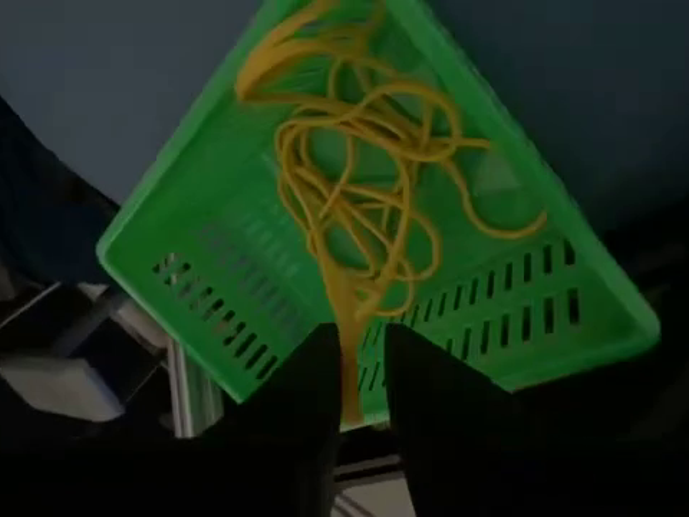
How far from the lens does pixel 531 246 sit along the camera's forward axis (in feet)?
0.524

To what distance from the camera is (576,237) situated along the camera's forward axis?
4.03 inches

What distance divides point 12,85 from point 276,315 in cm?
17.2

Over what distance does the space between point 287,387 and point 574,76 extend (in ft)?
0.395

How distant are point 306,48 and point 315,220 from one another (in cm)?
8.5

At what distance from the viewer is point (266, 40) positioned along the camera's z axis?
0.334 feet

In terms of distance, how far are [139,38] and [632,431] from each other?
20.2cm

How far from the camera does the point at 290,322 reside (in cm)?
21.9

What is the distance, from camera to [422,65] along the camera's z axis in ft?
0.475

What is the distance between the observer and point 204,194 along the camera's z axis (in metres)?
0.183

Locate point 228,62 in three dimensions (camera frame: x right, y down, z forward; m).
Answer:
(-0.027, -0.045, 0.107)

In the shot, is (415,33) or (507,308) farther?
(507,308)

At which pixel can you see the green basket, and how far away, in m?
[511, 309], 0.150 m

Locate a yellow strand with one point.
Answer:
(346, 295)

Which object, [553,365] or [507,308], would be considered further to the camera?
[507,308]

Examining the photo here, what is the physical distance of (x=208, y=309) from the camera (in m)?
0.199

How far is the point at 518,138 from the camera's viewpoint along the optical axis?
0.096 meters

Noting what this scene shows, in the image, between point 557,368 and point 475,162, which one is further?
point 475,162

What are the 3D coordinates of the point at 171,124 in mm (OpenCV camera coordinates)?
(-75, -58, 198)
